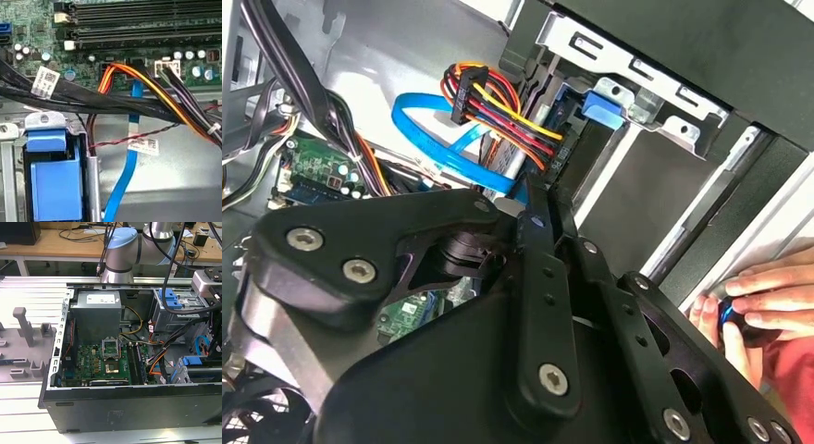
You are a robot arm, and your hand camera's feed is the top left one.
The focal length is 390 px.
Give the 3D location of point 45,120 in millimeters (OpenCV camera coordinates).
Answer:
(-28, 4, 164)

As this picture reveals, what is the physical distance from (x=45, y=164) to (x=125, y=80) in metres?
0.142

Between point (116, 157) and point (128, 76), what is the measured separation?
0.075m

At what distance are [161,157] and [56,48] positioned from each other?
125 mm

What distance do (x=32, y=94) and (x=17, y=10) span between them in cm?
9.4

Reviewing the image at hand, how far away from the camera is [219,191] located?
338 mm

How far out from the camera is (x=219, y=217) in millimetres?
338

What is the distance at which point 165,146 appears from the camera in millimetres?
332

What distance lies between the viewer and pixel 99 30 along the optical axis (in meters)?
0.298

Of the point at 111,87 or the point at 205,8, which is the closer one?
the point at 111,87

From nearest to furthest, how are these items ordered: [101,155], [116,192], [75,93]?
1. [75,93]
2. [116,192]
3. [101,155]

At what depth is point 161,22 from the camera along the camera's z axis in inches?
12.11

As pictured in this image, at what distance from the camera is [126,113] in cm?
25.8

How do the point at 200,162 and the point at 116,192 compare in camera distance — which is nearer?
the point at 116,192

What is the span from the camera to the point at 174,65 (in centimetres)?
28.9

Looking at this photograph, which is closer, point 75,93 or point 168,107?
point 75,93

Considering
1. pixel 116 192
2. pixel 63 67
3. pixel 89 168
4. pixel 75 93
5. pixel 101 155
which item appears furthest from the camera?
pixel 101 155

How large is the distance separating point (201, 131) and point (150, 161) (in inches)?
3.14

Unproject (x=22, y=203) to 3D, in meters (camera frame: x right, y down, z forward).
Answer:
(-0.040, 0.042, 0.169)

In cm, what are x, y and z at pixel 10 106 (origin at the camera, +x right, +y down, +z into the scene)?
(-8.2, -0.4, 30.9)

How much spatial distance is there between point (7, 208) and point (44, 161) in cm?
2.8

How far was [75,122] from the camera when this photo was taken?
0.868 feet

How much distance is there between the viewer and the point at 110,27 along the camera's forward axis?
0.987ft
